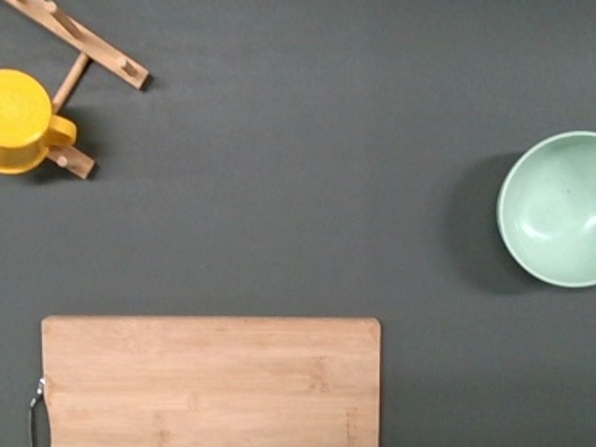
Tell me the distance from the viewpoint to the spot at pixel (268,367). Report lengths in inches. Tell me briefly.
It's about 23.8 inches away.
distance camera the spot at pixel (383,444)
Report lengths in inches. Tell me briefly.
Roughly 24.4 inches from the viewpoint.
What's the depth of the spot at pixel (457,279) in this frame? Report lengths in inches. Tell me briefly.
The depth is 24.3 inches.
quick check: the spot at pixel (138,401) or the spot at pixel (4,118) closer to cam? Tell me briefly.
The spot at pixel (4,118) is closer to the camera.
does the spot at pixel (264,204) sit further than 20 inches away from the lens
Yes.
